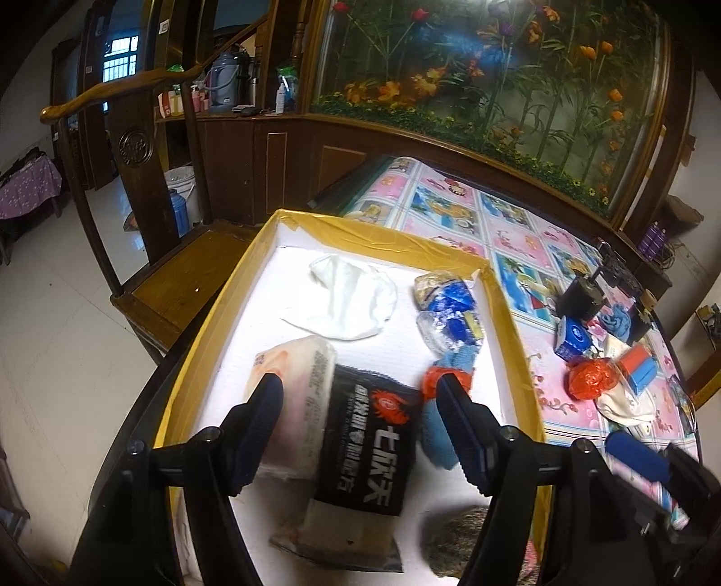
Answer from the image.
From where this photo was taken, how far away is point 446,106? [centimeters] 102.0 cm
how far point 456,143 from point 343,139
[centimeters] 55.2 cm
Range to point 515,212? [centimeters] 56.0 cm
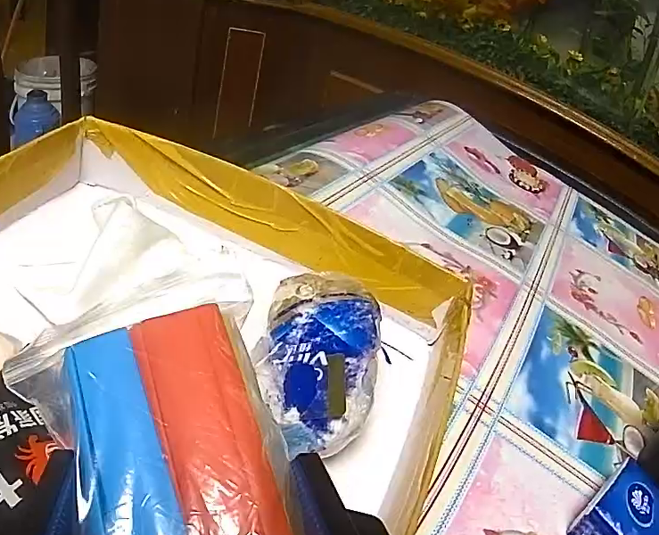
From where this photo was taken, how far away is point 286,358? [centimeters] 21.2 cm
how far point 572,280 from point 527,401
[centimeters] 17.5 cm
Range to point 297,188? [centimeters] 37.1 cm
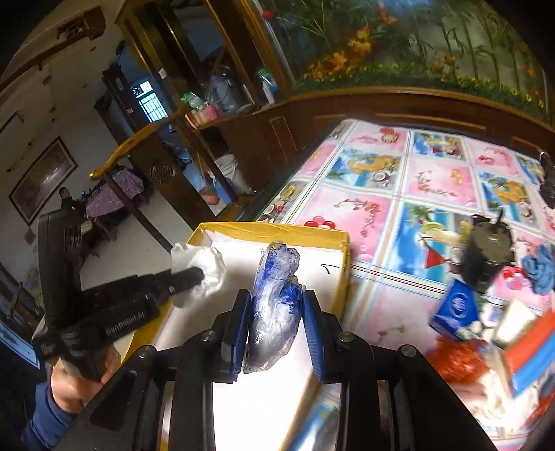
From where this photo was taken, how far away is point 394,272? [centimeters] 21.9 cm
how far point 396,270 from point 185,183
[centimeters] 79.0 cm
Range to point 396,270? [centimeters] 21.9 cm
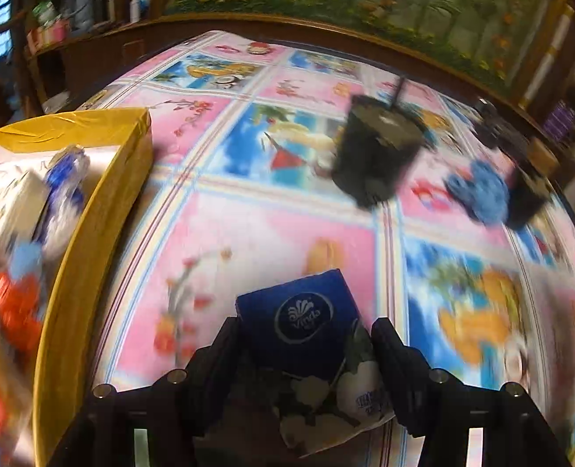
From where this photo was taken, how far away is point 511,357? [centimeters] 12.7 cm
how far point 152,176 from point 511,357
[centimeters] 29.5 cm
Range to point 386,352? [centimeters] 8.8 cm
